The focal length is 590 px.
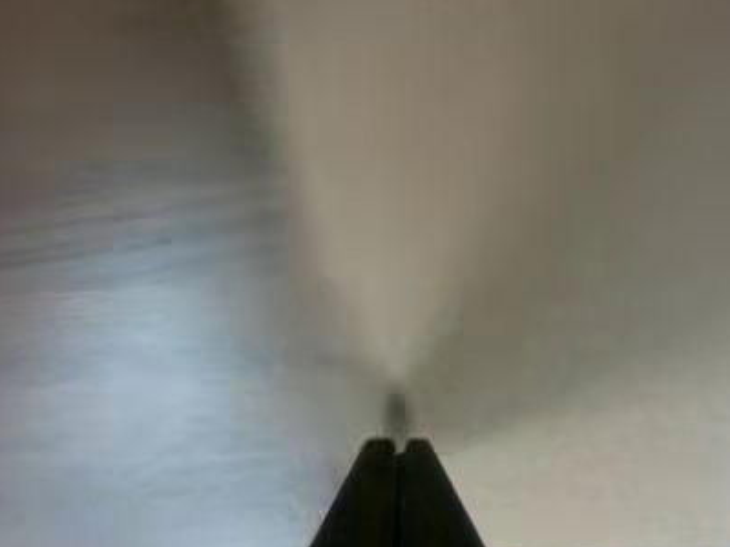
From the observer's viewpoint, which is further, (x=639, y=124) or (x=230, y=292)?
(x=230, y=292)

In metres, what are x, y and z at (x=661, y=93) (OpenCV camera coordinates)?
(0.082, -0.050, 0.157)

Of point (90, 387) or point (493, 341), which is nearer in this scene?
point (493, 341)

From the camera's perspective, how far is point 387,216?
19.0 centimetres

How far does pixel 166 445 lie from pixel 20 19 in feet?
0.573

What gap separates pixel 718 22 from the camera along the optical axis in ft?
0.476

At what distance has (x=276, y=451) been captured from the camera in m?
0.260

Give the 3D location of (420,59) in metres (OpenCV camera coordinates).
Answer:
(0.016, -0.059, 0.161)

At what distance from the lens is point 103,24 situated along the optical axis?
169 millimetres

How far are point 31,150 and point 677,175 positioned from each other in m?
0.201

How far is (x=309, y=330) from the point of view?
0.221m

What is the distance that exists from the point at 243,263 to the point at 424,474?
0.142 meters

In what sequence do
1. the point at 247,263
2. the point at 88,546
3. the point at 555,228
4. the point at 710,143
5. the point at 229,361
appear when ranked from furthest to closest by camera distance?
the point at 88,546
the point at 229,361
the point at 247,263
the point at 555,228
the point at 710,143

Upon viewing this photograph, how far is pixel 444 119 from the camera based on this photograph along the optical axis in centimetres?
17.0

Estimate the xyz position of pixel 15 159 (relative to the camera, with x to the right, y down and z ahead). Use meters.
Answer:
(-0.112, -0.037, 0.197)

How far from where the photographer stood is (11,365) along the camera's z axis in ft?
0.814

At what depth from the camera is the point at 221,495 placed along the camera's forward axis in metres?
0.281

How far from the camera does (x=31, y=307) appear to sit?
0.754ft

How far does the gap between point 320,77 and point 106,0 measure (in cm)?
6.1

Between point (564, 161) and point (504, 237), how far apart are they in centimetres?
3.1

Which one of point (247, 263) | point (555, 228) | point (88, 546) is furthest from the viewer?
point (88, 546)

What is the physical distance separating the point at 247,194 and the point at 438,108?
0.068 metres

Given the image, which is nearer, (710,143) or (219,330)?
(710,143)
